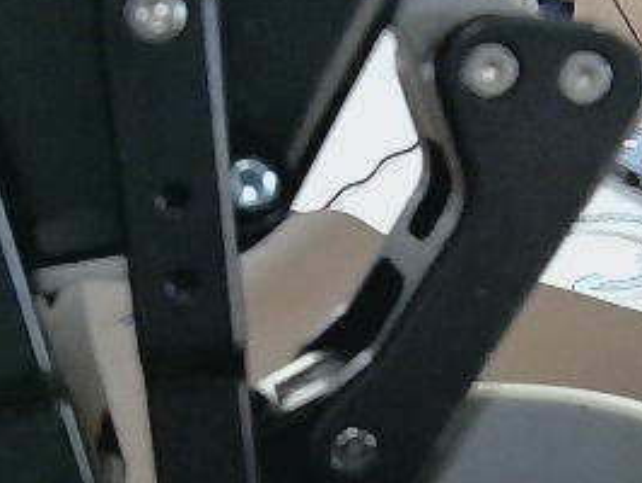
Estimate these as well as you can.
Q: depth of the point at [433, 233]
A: About 0.137 metres.
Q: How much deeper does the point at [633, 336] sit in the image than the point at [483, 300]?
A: 0.563 metres more distance.
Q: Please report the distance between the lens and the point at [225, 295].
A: Looks like 0.128 metres.
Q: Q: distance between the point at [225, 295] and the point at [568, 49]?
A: 0.047 metres
